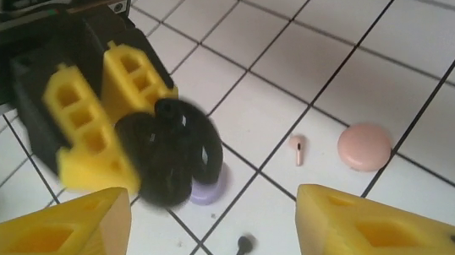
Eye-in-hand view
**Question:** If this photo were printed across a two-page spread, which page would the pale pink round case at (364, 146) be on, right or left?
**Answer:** right

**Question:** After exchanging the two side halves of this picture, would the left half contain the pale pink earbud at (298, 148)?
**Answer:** yes

